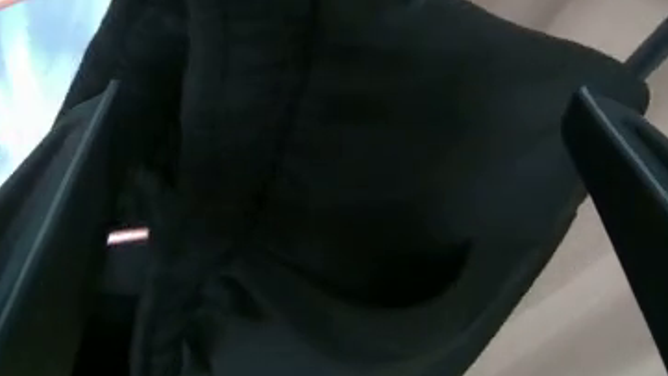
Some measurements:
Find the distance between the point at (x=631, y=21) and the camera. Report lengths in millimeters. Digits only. 612
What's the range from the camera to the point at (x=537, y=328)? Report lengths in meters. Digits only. 1.019
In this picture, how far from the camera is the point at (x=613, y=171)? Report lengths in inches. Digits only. 5.2
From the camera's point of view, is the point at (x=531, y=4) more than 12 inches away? Yes.
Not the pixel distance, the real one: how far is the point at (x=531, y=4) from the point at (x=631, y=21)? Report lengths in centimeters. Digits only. 10.0
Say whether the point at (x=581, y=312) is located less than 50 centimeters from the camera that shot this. No.
